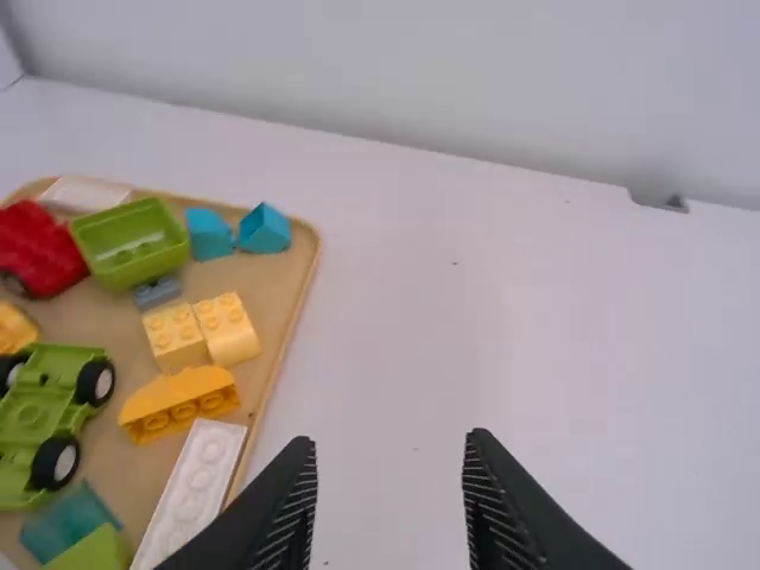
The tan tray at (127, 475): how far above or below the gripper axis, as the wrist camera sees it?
0.140 m down.
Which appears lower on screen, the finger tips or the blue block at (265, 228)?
The finger tips are lower in the 2D image.
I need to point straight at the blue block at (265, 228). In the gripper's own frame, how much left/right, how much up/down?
Aligning the claw with the blue block at (265, 228) in the end effector's frame takes 0.102 m left and 0.049 m down.
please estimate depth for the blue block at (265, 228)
I'd estimate 0.377 m.
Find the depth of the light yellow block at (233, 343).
0.315 m from the camera.
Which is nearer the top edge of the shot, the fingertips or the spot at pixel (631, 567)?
The fingertips are nearer the top of the shot than the spot at pixel (631, 567).
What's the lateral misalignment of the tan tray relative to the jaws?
Best guess: 0.152 m left.
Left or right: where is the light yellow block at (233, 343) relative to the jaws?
For the light yellow block at (233, 343), it's left.
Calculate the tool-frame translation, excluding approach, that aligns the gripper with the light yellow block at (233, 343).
The gripper should go 0.107 m left and 0.099 m down.
